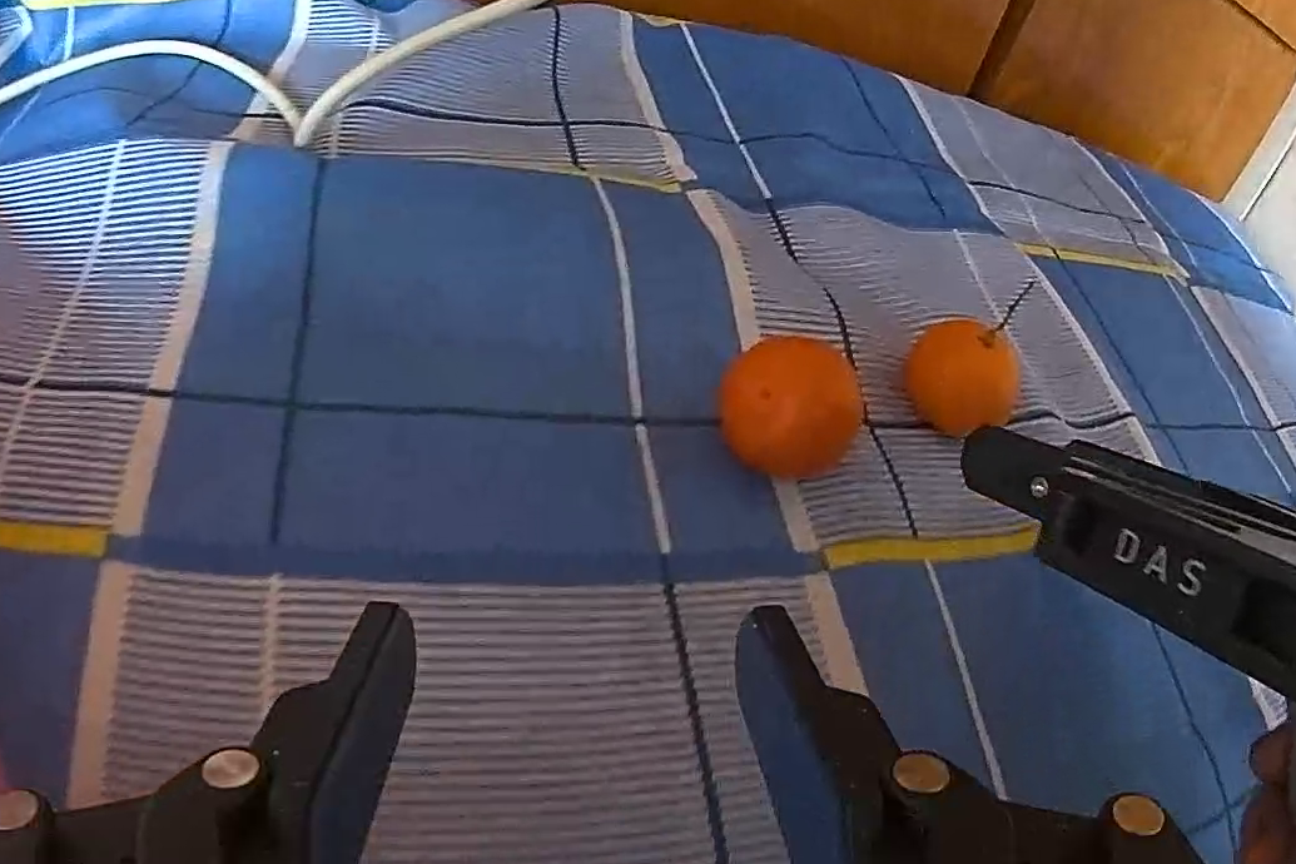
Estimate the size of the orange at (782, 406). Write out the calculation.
Physical size ≈ 3.9 cm
Endpoints: (719, 406), (863, 406)
Size in pixels = 863 - 719 = 144 px
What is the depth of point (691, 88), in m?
0.34
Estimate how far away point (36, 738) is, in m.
0.12
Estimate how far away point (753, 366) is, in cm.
19.8
